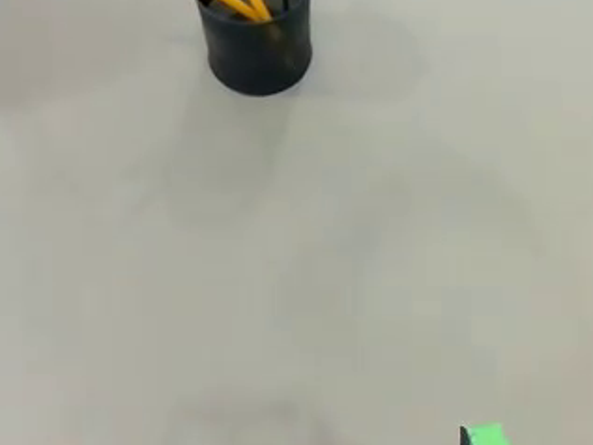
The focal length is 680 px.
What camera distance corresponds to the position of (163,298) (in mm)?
476

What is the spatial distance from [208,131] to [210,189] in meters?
0.047

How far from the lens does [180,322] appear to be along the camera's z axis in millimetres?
470

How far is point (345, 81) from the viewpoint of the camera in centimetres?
52.7

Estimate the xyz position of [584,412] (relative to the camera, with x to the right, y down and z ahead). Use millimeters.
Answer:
(211, 135, 450)

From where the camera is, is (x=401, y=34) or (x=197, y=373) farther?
(x=401, y=34)

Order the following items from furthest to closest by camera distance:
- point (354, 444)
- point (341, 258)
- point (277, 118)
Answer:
point (277, 118) → point (341, 258) → point (354, 444)

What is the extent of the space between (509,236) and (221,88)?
0.248 meters

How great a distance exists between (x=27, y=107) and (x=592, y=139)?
1.506 feet

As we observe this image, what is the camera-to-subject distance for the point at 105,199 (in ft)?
1.634

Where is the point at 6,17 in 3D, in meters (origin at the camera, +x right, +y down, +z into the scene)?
(-0.255, -0.186, 0.549)

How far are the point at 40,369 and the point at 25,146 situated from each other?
0.178m

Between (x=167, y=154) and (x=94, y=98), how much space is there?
0.082m

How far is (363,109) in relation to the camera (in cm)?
51.9

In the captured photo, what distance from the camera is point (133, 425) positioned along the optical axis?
44.8 centimetres

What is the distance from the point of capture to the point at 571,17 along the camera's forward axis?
548 millimetres

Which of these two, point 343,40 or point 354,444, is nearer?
point 354,444

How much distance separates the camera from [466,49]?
53.6cm

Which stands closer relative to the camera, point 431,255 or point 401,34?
point 431,255

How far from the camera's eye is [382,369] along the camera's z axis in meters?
0.461

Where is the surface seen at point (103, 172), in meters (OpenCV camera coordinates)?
(-0.146, -0.039, 0.504)

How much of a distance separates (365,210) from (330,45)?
0.465 feet

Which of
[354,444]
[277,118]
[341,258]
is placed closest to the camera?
[354,444]
